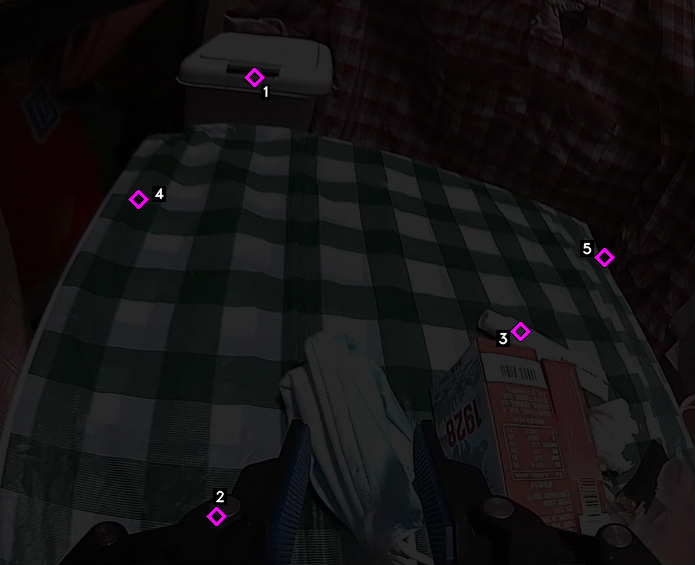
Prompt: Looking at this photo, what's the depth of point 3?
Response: 24.7 cm

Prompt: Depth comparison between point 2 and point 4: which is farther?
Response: Point 4

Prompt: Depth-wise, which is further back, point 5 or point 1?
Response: Point 5

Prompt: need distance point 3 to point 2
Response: 22.9 cm

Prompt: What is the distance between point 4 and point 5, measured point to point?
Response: 67.8 cm

